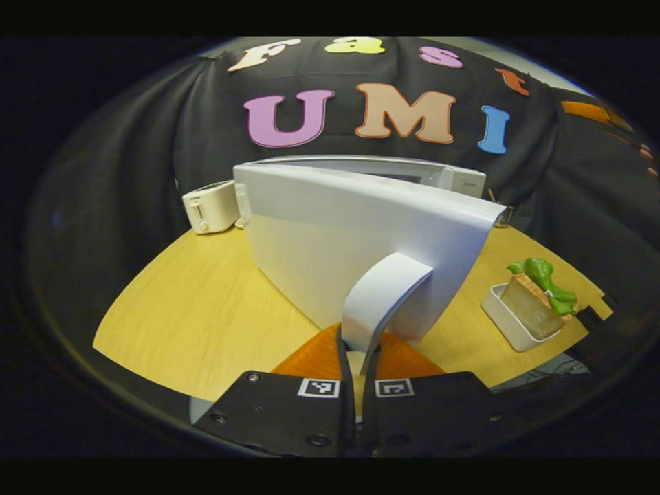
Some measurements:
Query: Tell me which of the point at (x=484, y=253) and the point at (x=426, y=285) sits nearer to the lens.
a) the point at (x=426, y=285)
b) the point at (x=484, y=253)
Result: a) the point at (x=426, y=285)
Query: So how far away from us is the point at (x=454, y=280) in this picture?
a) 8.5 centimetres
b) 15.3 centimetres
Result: a) 8.5 centimetres
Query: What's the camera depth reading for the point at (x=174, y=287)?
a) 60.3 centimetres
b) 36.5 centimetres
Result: b) 36.5 centimetres
